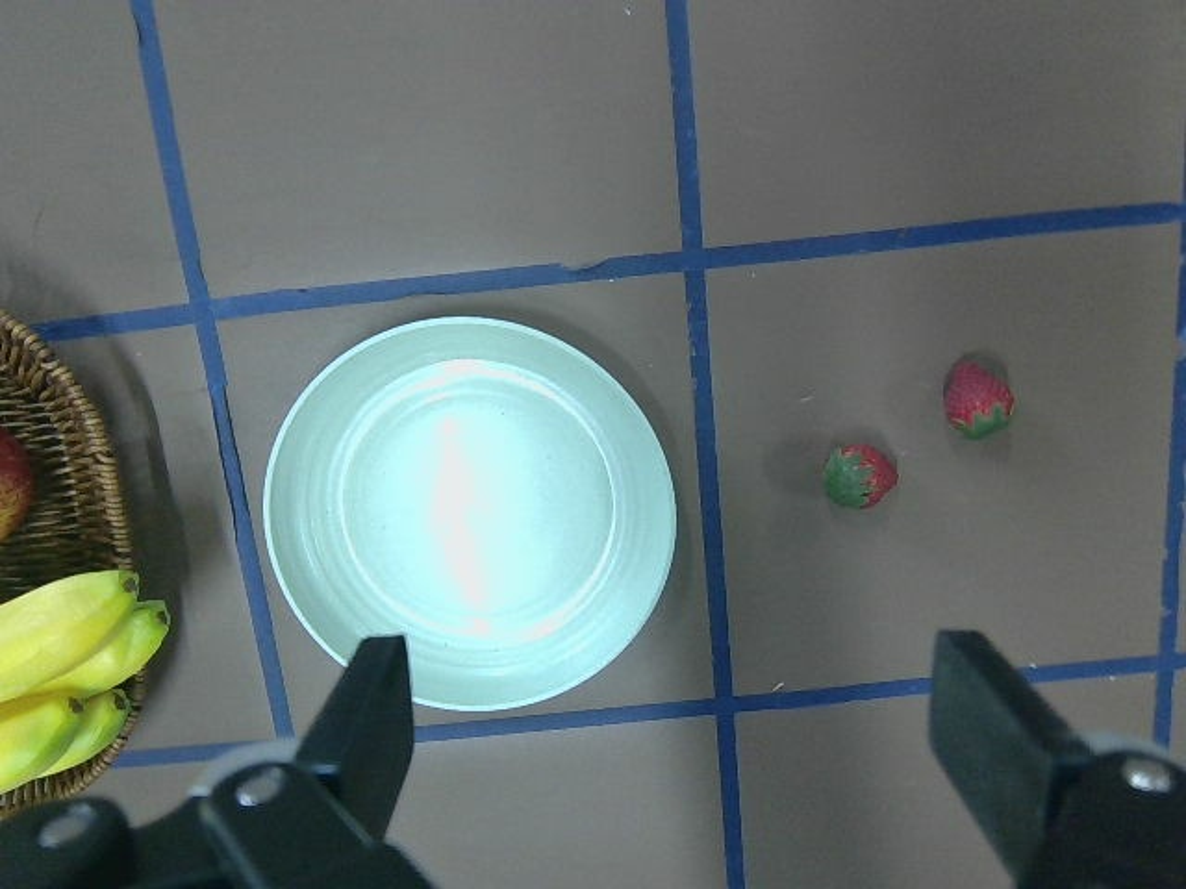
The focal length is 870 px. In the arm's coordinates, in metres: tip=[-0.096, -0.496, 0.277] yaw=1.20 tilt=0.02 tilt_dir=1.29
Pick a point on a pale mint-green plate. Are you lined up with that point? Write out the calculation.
Pale mint-green plate: pixel (471, 499)
Going straight down, the gripper lands at: (631, 415)
Offset right in the image ≈ -0.080 m
Offset up in the image ≈ -0.044 m
Image right, in the arm's axes = (cos(yaw), sin(yaw)) = (cos(1.20), sin(1.20)) = (0.362, 0.932)
Image up, in the arm's axes = (-sin(yaw), cos(yaw)) = (-0.932, 0.362)
Move = offset right × image right + offset up × image up = -0.080 × (0.362, 0.932) + (-0.044) × (-0.932, 0.362) = (0.012, -0.090) m
Goal = tip + move = (-0.096, -0.496) + (0.012, -0.090) = (-0.084, -0.586) m
Distance to move = √(0.012² + (-0.090)²) = 0.091 m
Lined up (within 0.02 m)? 0.091 ≥ 0.02, so no
